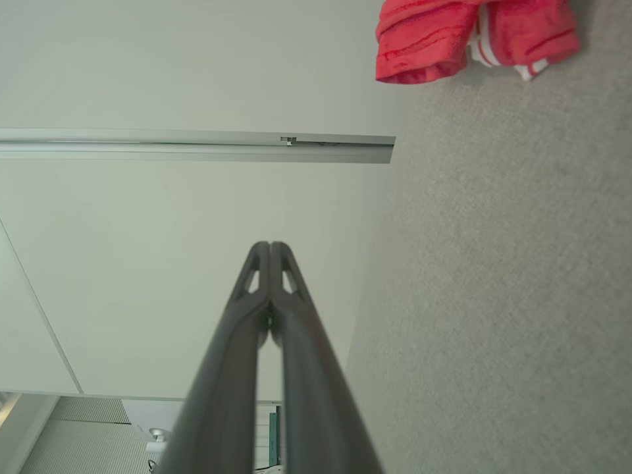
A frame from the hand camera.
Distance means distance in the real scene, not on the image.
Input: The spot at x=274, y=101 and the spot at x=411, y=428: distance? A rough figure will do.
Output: Roughly 63 cm
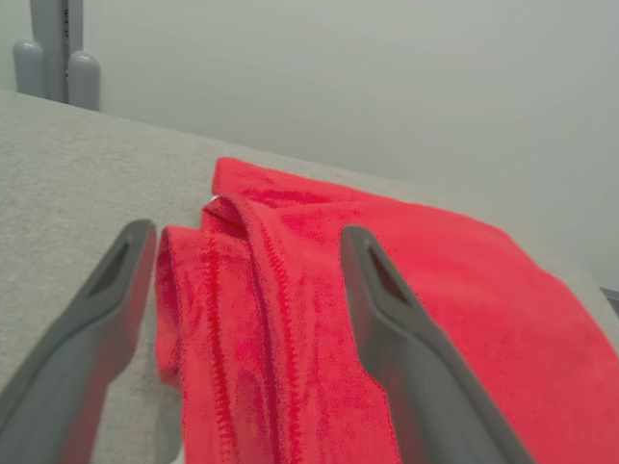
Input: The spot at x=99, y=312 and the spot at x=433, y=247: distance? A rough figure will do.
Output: Roughly 21 cm
